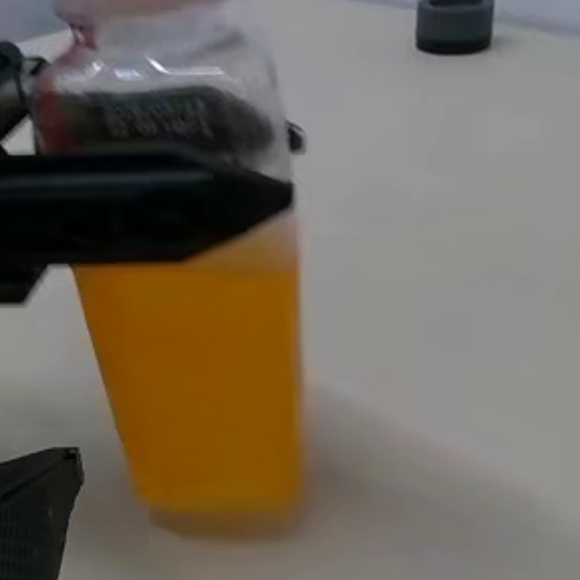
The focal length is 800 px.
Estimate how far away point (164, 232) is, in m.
0.18
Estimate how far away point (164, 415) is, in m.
0.23
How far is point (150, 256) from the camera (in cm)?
18.0
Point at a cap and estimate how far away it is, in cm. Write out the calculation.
Pixel: (454, 23)
Edge pixels: (417, 24), (492, 24)
Apparent size = 492 - 417 = 75 px
Physical size ≈ 5.8 cm
Depth = focal length × physical size / apparent size = 800 × 5.8 / 75 = 61.9 cm
